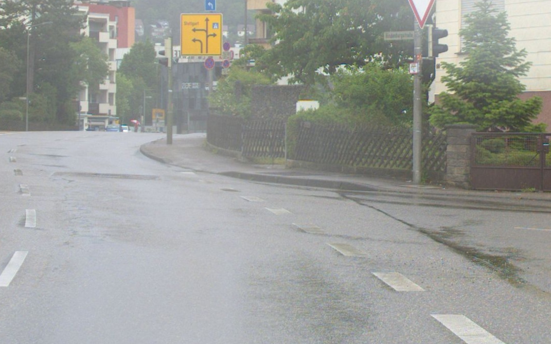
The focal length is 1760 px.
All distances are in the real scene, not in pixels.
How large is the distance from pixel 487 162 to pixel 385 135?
2769 millimetres

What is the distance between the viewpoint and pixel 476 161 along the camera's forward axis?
102ft

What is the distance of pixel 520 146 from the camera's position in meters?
31.7

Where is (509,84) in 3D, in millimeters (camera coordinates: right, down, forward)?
(4249, -1579, 31913)

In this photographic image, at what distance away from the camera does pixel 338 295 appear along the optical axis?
1370cm

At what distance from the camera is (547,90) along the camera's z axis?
35.5m

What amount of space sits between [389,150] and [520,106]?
284 centimetres

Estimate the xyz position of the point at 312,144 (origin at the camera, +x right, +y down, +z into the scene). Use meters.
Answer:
(0.75, -0.55, 35.80)

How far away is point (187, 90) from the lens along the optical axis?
168 feet

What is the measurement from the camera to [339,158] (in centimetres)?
3464

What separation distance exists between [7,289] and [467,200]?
14.5 meters

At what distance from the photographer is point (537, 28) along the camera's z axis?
118 feet

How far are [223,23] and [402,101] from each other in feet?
87.7

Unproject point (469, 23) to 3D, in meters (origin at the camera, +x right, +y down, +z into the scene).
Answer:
(4.21, -3.20, 38.16)

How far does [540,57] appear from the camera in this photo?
35.8m

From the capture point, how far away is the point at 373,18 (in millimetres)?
41967
